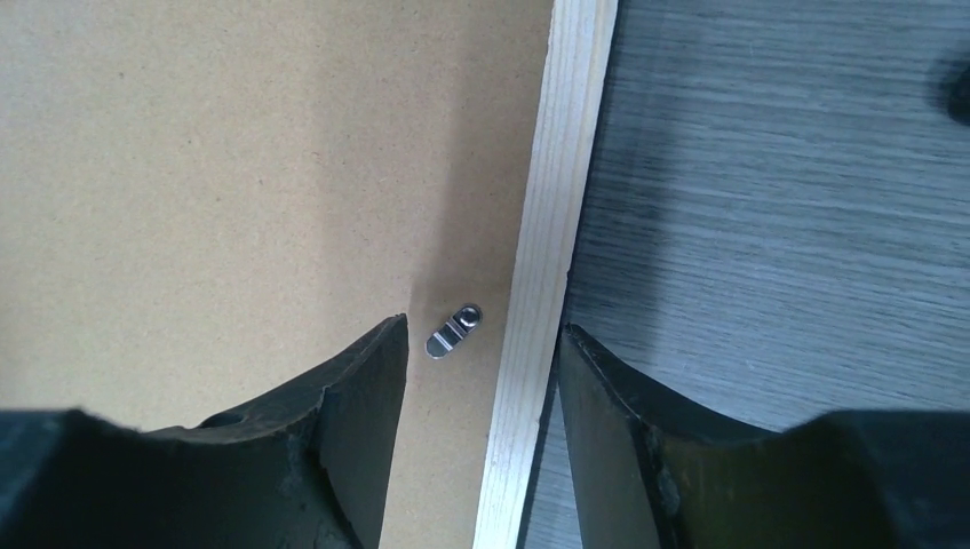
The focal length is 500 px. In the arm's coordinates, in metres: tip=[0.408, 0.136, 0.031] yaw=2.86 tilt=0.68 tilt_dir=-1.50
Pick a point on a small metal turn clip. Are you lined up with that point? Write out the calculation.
Small metal turn clip: pixel (454, 331)
Spot straight below the gripper: (486, 322)
Error right in the image ≈ -0.010 m
Error up in the image ≈ -0.003 m
Image right, in the arm's axes = (cos(yaw), sin(yaw)) = (cos(2.86), sin(2.86)) = (-0.961, 0.278)
Image up, in the arm's axes = (-sin(yaw), cos(yaw)) = (-0.278, -0.961)
Move = error right · image right + error up · image up = -0.010 · (-0.961, 0.278) + (-0.003) · (-0.278, -0.961) = (0.010, 0.000) m
New position = tip + move = (0.408, 0.136) + (0.010, 0.000) = (0.418, 0.136) m
Distance to move = √(0.010² + 0.000²) = 0.010 m
Lined up (within 0.02 m)? 0.010 < 0.02, so yes
